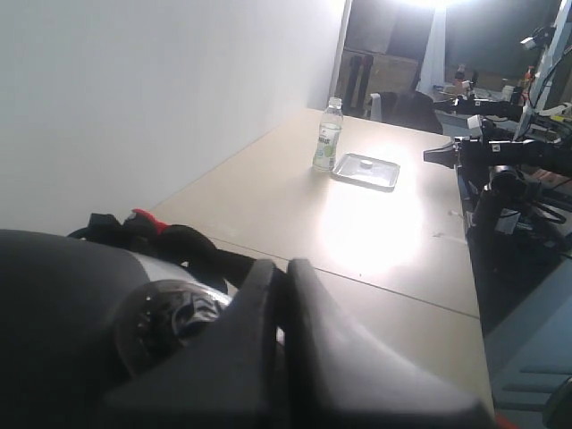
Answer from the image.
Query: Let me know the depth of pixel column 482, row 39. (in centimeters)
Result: 211.2 cm.
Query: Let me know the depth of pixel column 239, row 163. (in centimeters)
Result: 86.9 cm.
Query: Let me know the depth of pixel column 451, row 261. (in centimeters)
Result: 64.1 cm.
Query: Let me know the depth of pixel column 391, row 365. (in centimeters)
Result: 6.7 cm.
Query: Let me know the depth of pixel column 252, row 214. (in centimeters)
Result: 68.5 cm.
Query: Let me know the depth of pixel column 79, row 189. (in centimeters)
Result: 49.2 cm.
